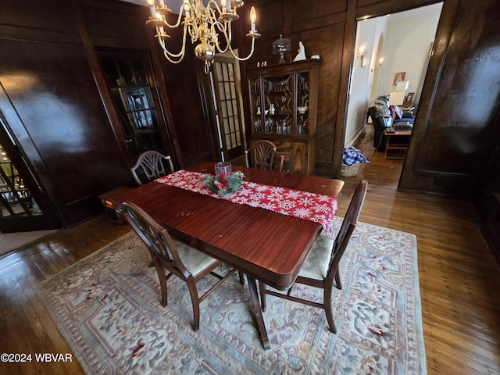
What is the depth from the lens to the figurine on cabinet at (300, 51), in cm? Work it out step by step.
Edges: (301, 41), (295, 61)
True size parallel to the image plane ≈ 27.4 cm
Size in pixels = √((301 - 295)² + (61 - 41)²) = 21 px
Focal length ≈ 200 px
Distance from the camera = focal length × true size / size in pixels = 200 × 27.4 / 21 = 261.0 cm
